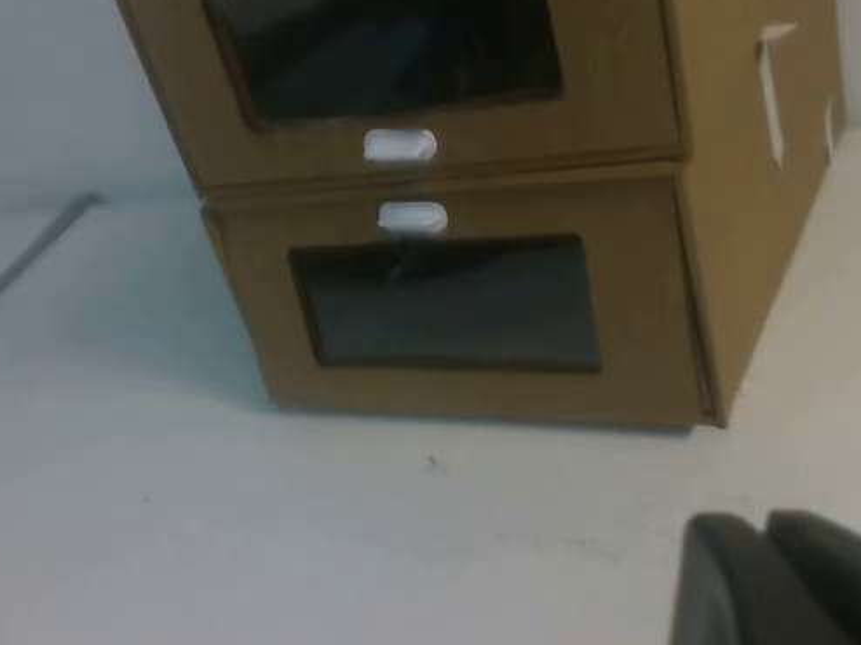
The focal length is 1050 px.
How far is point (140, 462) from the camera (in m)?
0.648
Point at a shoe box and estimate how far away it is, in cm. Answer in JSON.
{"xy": [406, 49], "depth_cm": 45.8}
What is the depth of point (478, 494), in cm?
52.2
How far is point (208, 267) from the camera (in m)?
0.871
